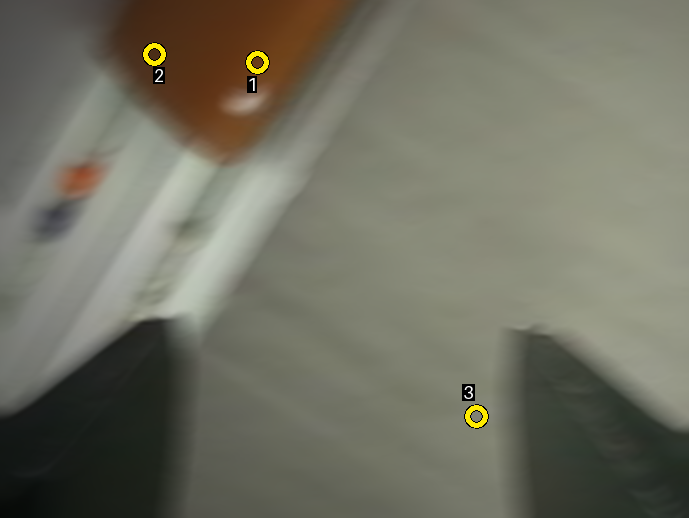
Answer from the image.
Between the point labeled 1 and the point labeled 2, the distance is 35 mm.
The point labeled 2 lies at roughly 282 mm from the camera.
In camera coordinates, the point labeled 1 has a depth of 260 mm.
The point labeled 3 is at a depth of 270 mm.
